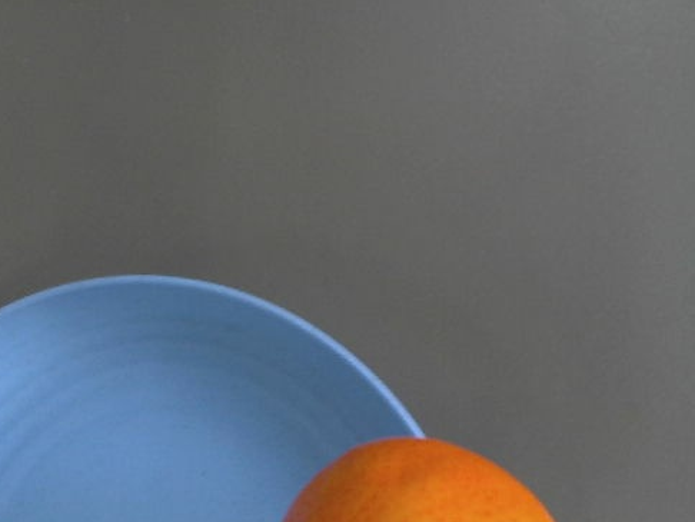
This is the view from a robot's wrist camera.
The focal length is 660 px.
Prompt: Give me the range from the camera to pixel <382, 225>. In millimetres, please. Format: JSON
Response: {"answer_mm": 249}

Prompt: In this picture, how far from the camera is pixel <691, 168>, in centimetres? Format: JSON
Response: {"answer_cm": 23.5}

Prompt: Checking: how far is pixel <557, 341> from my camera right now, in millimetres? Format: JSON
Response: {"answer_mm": 235}

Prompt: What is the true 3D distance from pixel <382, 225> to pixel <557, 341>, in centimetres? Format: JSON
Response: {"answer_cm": 7.5}

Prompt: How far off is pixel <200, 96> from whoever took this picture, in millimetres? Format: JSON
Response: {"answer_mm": 265}

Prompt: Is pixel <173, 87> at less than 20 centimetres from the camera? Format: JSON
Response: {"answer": false}

